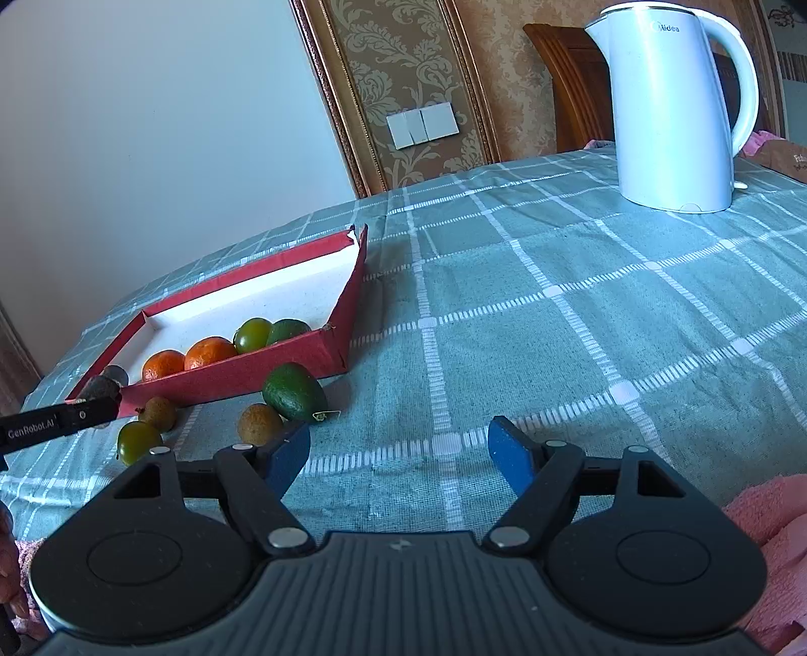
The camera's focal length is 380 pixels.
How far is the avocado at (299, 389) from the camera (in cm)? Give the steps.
Physical size: about 2.8 cm
Endpoints: (280, 415), (311, 376)
Size in pixels = sqrt((311 - 280)^2 + (415 - 376)^2) = 50 px
Depth = focal length * physical size / size in pixels = 380 * 2.8 / 50 = 21.3 cm
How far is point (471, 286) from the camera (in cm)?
28.7
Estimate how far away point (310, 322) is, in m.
0.309
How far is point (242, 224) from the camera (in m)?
0.895
